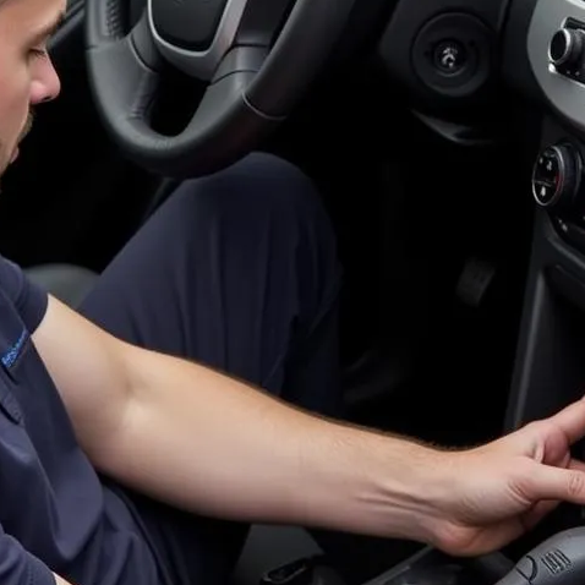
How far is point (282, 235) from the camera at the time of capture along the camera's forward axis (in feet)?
5.69

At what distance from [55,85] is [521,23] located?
608mm

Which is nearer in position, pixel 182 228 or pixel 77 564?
pixel 77 564

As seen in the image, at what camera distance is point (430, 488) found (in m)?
1.54

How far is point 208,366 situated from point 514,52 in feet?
1.45

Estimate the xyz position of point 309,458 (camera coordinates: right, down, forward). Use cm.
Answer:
(2, 16, 158)

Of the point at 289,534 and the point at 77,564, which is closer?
the point at 77,564

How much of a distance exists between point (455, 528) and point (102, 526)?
0.34 m

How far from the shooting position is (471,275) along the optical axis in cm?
204

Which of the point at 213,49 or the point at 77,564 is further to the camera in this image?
the point at 213,49

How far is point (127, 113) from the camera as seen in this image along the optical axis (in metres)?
1.77

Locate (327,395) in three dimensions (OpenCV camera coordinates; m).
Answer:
(0.04, 0.11, 1.80)

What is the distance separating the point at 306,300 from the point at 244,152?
0.22 meters

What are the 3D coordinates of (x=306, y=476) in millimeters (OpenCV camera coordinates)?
(13, 175, 1573)

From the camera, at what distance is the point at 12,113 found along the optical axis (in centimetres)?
116

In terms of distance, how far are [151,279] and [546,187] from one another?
1.38ft

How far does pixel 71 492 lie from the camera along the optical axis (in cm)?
140

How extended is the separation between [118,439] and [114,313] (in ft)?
0.68

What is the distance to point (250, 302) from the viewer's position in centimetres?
171

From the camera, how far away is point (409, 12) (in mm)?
1698

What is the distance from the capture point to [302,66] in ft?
4.92
